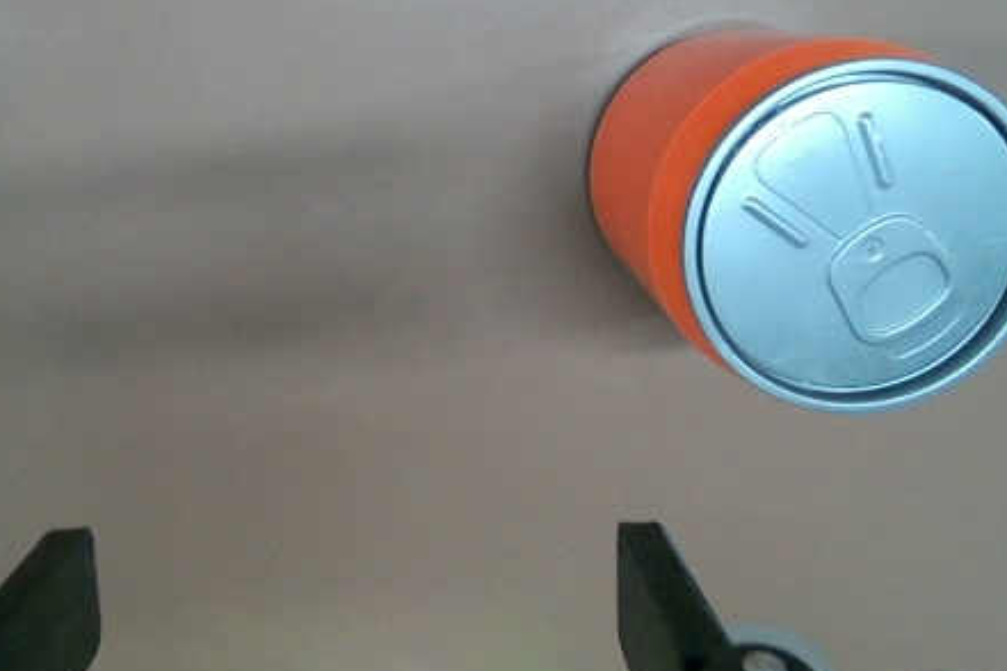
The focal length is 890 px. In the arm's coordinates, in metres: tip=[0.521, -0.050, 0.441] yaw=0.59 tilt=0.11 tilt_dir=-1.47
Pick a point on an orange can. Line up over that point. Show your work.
Orange can: at (825, 201)
Where the gripper would land: (426, 166)
Gap right in the image ≈ 0.184 m
Gap up in the image ≈ 0.014 m, ignoring height (the point only appears below the landing spot because of the viewpoint)
Image right, in the arm's axes = (cos(yaw), sin(yaw)) = (cos(0.59), sin(0.59)) = (0.831, 0.556)
Image up, in the arm's axes = (-sin(yaw), cos(yaw)) = (-0.556, 0.831)
Move = gap right · image right + gap up · image up = 0.184 · (0.831, 0.556) + 0.014 · (-0.556, 0.831) = (0.145, 0.114) m
New position = tip + move = (0.521, -0.050) + (0.145, 0.114) = (0.666, 0.064) m
Length of the move = √(0.145² + 0.114²) = 0.184 m
Lined up already (within 0.02 m)? 0.184 ≥ 0.02, so no
